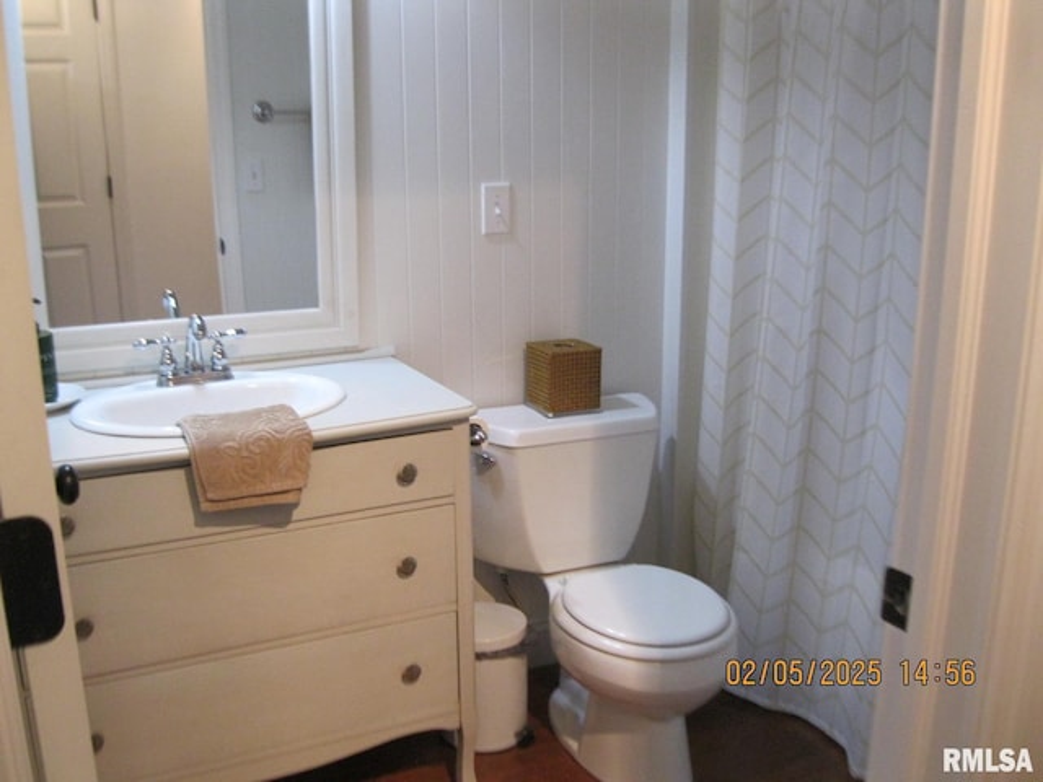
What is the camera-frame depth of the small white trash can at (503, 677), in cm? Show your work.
Edge pixels: (500, 602), (500, 751)
Actual size parallel to the image plane ≈ 33.3 cm
Size in the image = 751 − 602 = 149 px
Focal length ≈ 960 px
Distance = focal length × actual size ÷ size in the image = 960 × 33.3 ÷ 149 = 214.6 cm
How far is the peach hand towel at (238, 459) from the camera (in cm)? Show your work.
Edge pixels: (183, 438), (312, 438)
Actual size parallel to the image plane ≈ 21.0 cm
Size in the image = 312 − 183 = 129 px
Distance = focal length × actual size ÷ size in the image = 960 × 21.0 ÷ 129 = 156.3 cm
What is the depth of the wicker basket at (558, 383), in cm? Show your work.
Edge pixels: (562, 338), (562, 416)
Actual size parallel to the image plane ≈ 18.0 cm
Size in the image = 416 − 338 = 78 px
Distance = focal length × actual size ÷ size in the image = 960 × 18.0 ÷ 78 = 221.5 cm
